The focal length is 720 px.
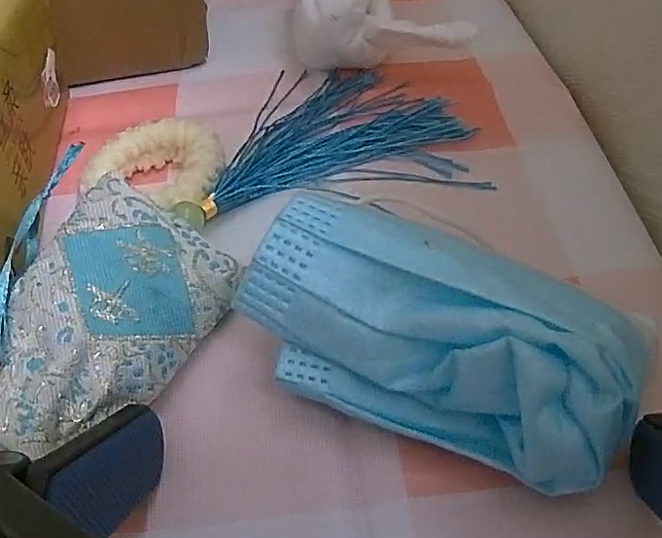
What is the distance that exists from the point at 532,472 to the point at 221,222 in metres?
0.112

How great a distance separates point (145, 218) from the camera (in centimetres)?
17.0

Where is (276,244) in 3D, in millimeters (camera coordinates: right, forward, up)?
(-11, 144, 5)

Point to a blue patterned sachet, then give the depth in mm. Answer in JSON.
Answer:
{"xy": [112, 320], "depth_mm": 153}

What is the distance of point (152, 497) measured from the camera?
0.146m

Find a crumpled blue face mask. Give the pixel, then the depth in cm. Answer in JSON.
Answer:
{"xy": [452, 338], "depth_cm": 13.5}

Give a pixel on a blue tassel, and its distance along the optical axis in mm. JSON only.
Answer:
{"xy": [346, 134], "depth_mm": 225}

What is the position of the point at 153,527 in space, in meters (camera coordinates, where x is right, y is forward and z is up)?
(-0.038, 0.141, -0.054)

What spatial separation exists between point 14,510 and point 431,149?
0.173 meters

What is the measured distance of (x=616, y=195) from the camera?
0.207 meters

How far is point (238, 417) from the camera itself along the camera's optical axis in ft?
0.521

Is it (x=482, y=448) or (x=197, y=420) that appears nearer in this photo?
(x=482, y=448)

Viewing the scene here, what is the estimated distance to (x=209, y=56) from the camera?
0.879ft

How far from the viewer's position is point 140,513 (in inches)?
5.65

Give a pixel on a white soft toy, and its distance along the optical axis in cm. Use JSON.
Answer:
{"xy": [337, 7], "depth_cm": 22.6}

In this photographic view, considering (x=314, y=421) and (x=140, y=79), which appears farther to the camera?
(x=140, y=79)

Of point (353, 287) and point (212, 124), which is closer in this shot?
point (353, 287)

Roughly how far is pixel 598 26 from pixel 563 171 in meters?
0.056

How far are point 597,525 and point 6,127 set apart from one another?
0.564 feet

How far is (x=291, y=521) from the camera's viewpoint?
14.1 centimetres

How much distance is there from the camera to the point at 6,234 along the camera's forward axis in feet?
0.562
